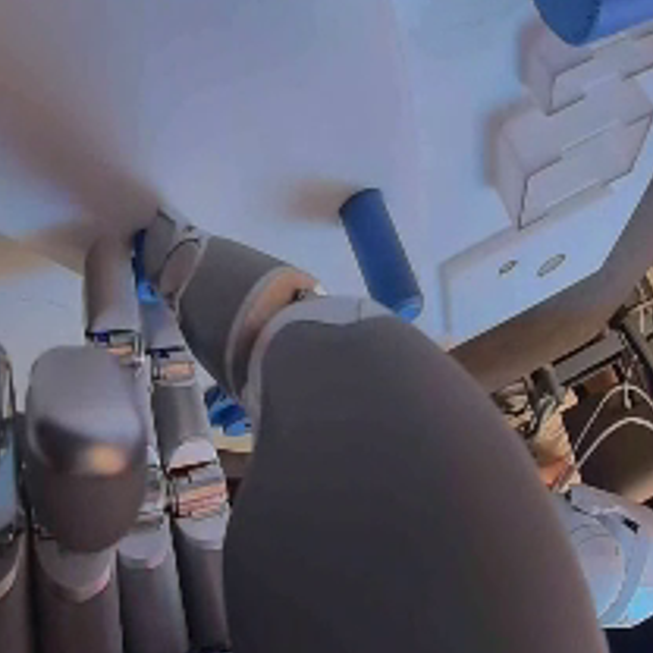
the surface at (86, 76) distance from lens = 8.2 centimeters.
the surface at (290, 111) camera range = 11.8 centimeters.
estimated depth of the surface at (441, 243) = 21.9 centimeters.
depth of the surface at (528, 108) = 15.3 centimeters.
distance camera to the surface at (397, 127) = 14.1 centimeters.
depth order the surface at (478, 64) vs the surface at (500, 193) - farther = The surface at (500, 193).
